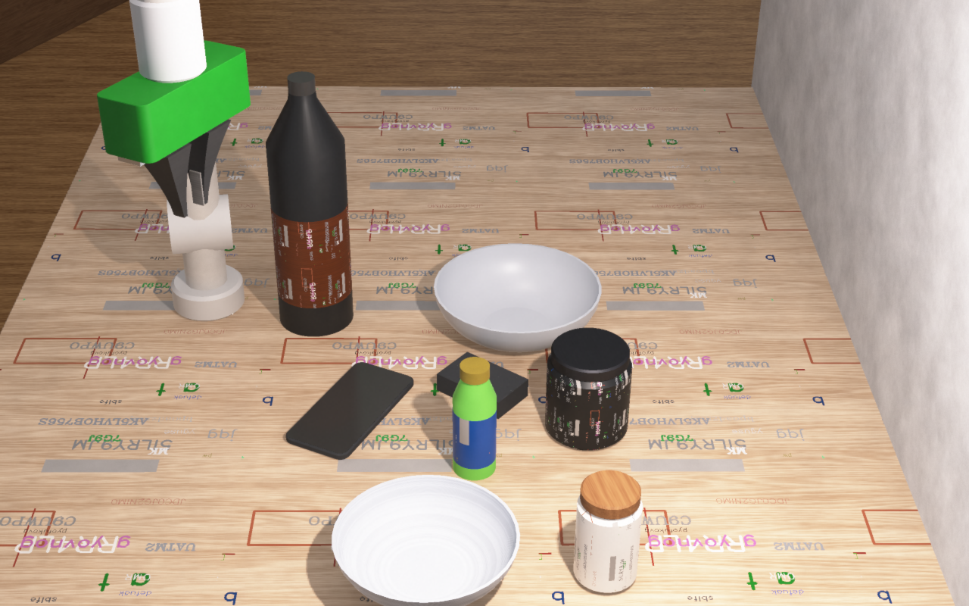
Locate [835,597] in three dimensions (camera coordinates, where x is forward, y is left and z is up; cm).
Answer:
(136.5, -32.8, -27.5)

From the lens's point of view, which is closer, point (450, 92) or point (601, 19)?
point (450, 92)

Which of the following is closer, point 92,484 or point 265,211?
point 92,484

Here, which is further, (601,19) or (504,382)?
(601,19)

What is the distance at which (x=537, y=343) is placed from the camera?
5.381 ft

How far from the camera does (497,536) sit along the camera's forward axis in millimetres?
1397

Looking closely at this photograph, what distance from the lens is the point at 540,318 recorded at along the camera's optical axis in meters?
1.748

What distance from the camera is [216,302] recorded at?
1.730 metres

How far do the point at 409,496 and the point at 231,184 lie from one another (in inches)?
29.52

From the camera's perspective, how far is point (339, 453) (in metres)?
1.525

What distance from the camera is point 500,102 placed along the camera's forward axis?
226.1 cm

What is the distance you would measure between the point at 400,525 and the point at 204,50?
49.0 centimetres

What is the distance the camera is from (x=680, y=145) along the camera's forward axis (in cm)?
214.4

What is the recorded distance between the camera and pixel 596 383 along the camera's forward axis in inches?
58.87

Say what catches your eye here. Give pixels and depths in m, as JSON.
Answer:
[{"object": "bottle", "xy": [474, 421], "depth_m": 1.460}, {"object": "jar", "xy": [588, 388], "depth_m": 1.494}]

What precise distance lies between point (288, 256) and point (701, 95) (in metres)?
0.883

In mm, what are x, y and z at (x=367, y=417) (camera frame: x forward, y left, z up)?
(1577, 126, -123)

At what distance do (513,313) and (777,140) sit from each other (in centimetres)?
59.4
